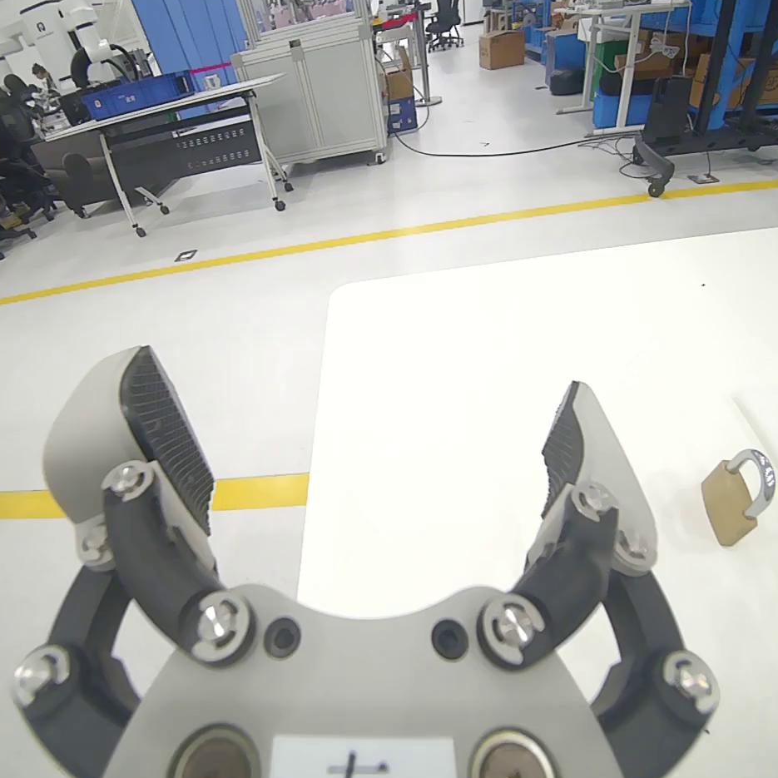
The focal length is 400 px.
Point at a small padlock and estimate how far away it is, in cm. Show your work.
Location: (730, 507)
Edge pixels: (723, 460), (756, 525)
Apparent span = √((756 - 723)² + (525 - 460)²) = 73 px
Physical span ≈ 4.1 cm
Depth = focal length · physical span / apparent span = 400 · 4.1 / 73 = 22.5 cm
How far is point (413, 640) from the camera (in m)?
0.059
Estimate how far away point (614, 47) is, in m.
2.554
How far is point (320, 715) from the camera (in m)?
0.051
